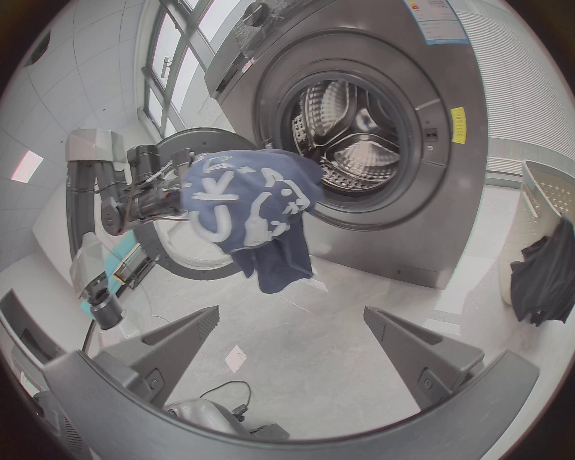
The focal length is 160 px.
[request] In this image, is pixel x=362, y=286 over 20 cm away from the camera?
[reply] Yes.
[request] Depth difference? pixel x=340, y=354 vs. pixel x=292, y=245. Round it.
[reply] Approx. 14 cm.
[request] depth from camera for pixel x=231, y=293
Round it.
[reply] Approx. 80 cm.
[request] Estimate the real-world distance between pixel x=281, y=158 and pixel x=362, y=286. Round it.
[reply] Approx. 54 cm.
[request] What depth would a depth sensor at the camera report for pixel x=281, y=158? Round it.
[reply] Approx. 16 cm.
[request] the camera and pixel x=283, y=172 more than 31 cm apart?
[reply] No.
